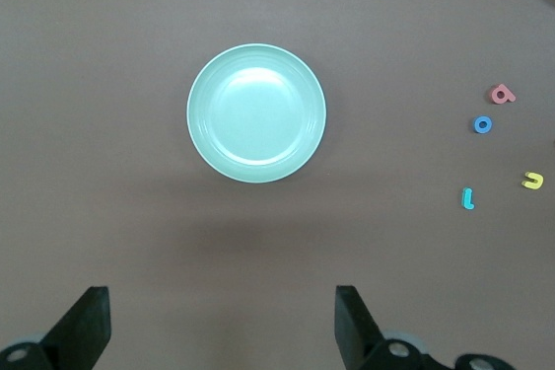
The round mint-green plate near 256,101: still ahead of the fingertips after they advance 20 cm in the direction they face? yes
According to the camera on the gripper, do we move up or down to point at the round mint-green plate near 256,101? up
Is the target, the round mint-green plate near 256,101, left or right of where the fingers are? right
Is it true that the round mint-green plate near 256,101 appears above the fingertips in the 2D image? yes
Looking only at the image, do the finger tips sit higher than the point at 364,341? yes
